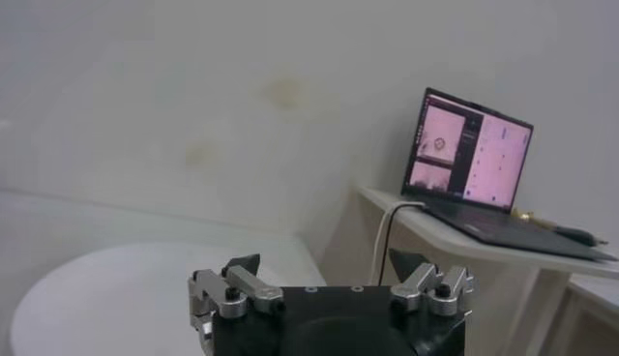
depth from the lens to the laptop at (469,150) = 31.1 inches
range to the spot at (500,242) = 20.3 inches
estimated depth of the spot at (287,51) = 27.8 inches
